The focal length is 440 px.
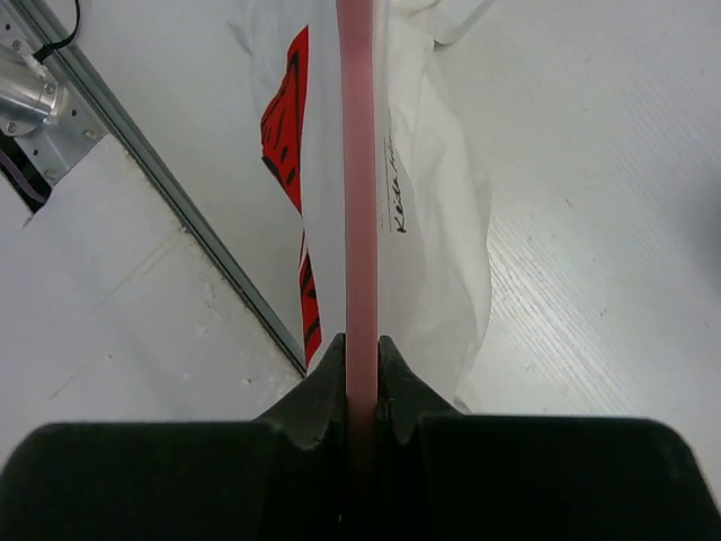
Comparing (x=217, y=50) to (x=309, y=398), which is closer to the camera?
(x=309, y=398)

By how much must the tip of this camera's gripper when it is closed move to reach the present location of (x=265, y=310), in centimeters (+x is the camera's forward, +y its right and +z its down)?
(28.0, -9.5, 1.2)

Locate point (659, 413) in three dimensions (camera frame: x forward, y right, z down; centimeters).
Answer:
(37.0, 24.8, 11.8)

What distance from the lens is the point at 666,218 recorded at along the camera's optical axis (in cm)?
36.5

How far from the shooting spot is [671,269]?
366 millimetres

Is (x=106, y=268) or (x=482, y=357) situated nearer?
(x=482, y=357)

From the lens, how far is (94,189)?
1.470 ft

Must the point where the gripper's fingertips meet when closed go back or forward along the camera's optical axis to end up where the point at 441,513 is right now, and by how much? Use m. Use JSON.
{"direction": "back", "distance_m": 0.115}

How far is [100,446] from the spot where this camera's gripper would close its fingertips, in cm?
11.7

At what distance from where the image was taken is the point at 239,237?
1.412 ft

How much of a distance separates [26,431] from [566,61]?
2.140ft

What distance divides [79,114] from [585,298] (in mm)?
518

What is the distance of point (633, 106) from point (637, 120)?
12mm

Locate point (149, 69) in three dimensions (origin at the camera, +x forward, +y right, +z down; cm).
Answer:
(44.0, -21.8, -20.5)

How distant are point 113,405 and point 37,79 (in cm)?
33.5

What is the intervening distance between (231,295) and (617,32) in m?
0.413

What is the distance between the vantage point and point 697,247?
36.2 centimetres

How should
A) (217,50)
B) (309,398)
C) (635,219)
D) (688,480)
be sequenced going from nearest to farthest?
(688,480) → (309,398) → (635,219) → (217,50)

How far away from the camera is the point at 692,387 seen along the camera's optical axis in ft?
1.200

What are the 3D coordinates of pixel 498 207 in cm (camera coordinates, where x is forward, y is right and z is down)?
(38.6, 11.6, -5.7)

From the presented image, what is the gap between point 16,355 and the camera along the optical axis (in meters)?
0.474

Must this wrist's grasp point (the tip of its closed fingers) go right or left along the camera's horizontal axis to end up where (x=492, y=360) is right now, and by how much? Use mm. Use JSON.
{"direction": "right", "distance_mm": 115}

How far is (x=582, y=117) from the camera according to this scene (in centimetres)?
37.4

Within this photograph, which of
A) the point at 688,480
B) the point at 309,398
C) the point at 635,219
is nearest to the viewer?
the point at 688,480

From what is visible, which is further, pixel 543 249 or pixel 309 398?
pixel 543 249

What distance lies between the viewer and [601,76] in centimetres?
37.0

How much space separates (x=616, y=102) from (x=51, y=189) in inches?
21.64
